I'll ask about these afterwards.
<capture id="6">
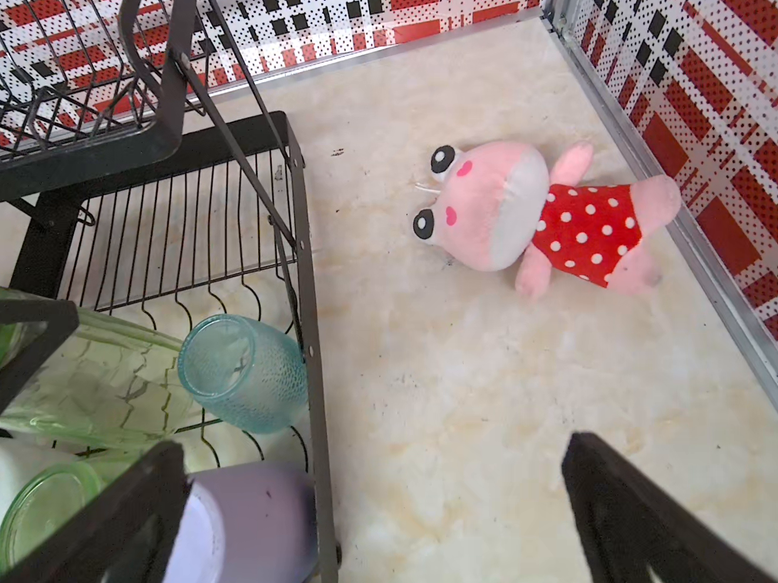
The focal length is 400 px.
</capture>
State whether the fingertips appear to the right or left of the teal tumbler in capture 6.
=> right
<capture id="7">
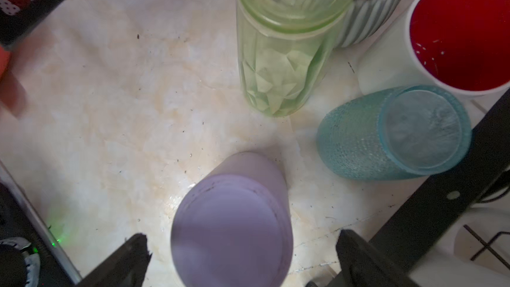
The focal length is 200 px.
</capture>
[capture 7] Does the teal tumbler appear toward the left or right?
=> right
